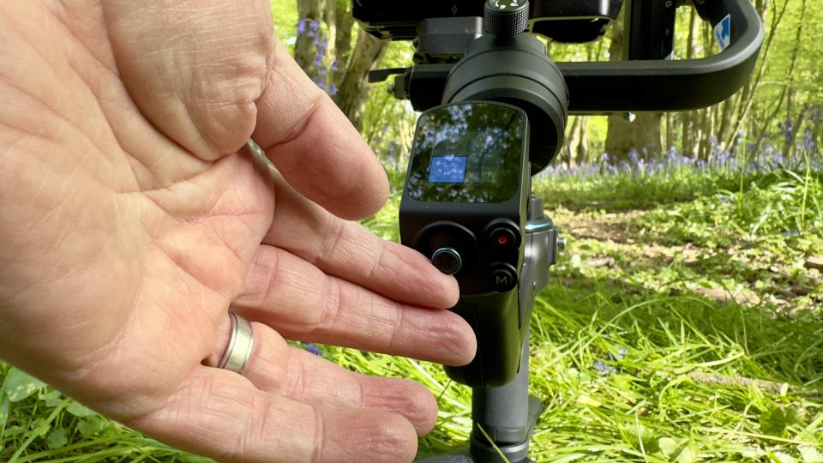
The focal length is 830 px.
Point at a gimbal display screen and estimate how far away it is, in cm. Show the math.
Location: (467, 153)
Edges: (406, 180), (525, 130)
Size in pixels = sqrt((525 - 406)**2 + (180 - 130)**2) = 129 px
Physical size ~ 5.0 cm
Depth = focal length * physical size / size in pixels = 830 * 5.0 / 129 = 32.2 cm
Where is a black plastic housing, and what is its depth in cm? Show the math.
Location: (477, 266)
Edges: (464, 104), (495, 384)
Size in pixels = sqrt((495 - 464)**2 + (384 - 104)**2) = 282 px
Physical size ~ 10.7 cm
Depth = focal length * physical size / size in pixels = 830 * 10.7 / 282 = 31.5 cm
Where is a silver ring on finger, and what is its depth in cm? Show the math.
Location: (237, 345)
Edges: (233, 370), (243, 317)
Size in pixels = sqrt((243 - 233)**2 + (370 - 317)**2) = 54 px
Physical size ~ 2.1 cm
Depth = focal length * physical size / size in pixels = 830 * 2.1 / 54 = 32.3 cm
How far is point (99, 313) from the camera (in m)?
0.261
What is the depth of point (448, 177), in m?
0.322
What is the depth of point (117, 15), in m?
0.280
